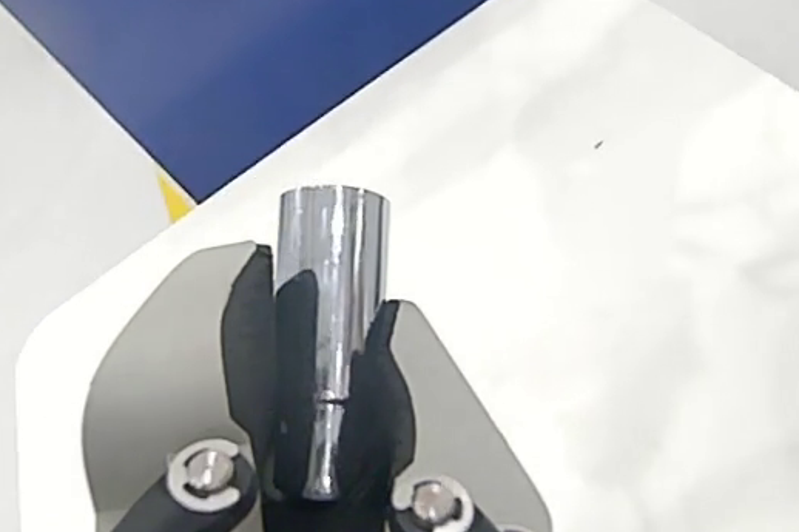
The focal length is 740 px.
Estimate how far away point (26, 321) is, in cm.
180.5
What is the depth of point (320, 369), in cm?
11.2
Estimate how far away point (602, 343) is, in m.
0.402
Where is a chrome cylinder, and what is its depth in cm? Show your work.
Location: (329, 227)
Opposite edges: (320, 499), (334, 185)
Size in the image = sqrt((334 - 320)^2 + (499 - 185)^2) = 314 px
Physical size ≈ 4.9 cm
Depth = focal length * physical size / size in the image = 740 * 4.9 / 314 = 11.5 cm
